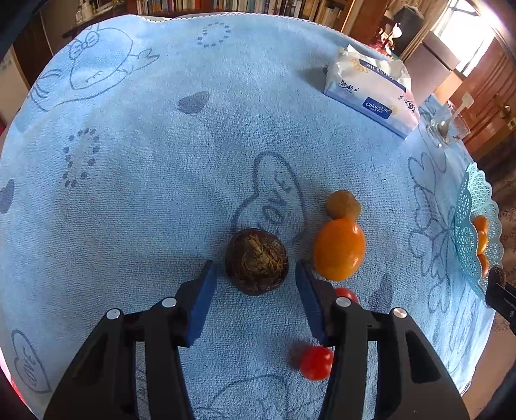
direction to move the small tan fruit seen at <342, 204> to reach the dark brown round fruit seen at <256, 261>, left or right: left
In camera directions, the orange fruit seen at <338, 248> must be moved to the dark brown round fruit seen at <256, 261> by 5.1 centimeters to the left, 0.5 centimeters down and 0.5 centimeters back.
